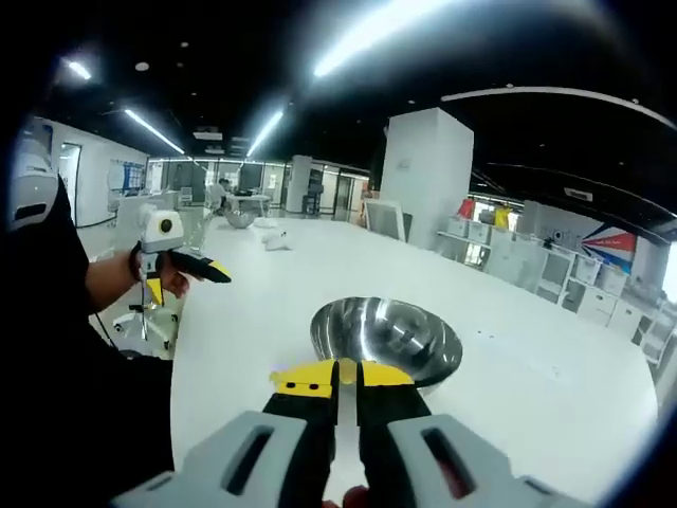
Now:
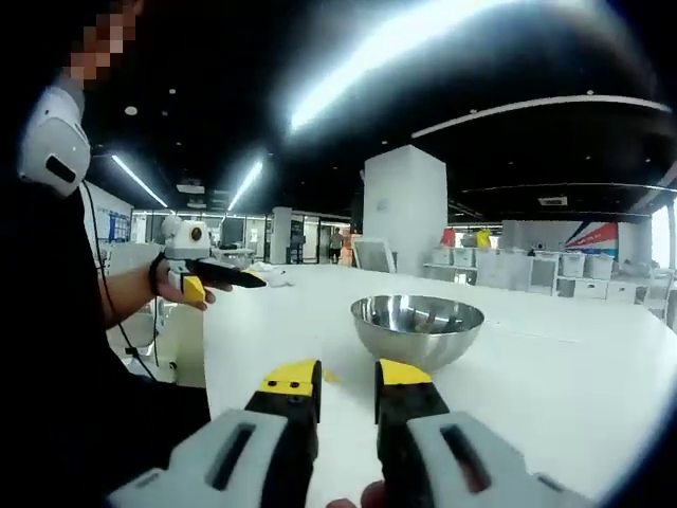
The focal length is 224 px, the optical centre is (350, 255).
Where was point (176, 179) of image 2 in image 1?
[192, 127]
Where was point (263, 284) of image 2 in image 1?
[230, 277]
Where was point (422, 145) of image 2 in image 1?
[451, 110]
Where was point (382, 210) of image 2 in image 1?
[403, 169]
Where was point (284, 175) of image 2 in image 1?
[305, 124]
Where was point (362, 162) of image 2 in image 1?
[387, 119]
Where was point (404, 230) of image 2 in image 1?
[422, 193]
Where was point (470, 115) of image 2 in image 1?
[505, 89]
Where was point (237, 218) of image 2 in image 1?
[256, 164]
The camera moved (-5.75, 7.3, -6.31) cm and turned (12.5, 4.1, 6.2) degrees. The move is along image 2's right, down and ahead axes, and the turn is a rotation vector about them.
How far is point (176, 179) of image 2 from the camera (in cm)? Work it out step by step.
In image 1: (192, 127)
Lens distortion: too large to triangulate
Estimated depth: about 438.9 cm
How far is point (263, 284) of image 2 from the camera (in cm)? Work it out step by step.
In image 1: (230, 277)
Lens distortion: too large to triangulate
Estimated depth: about 34.2 cm
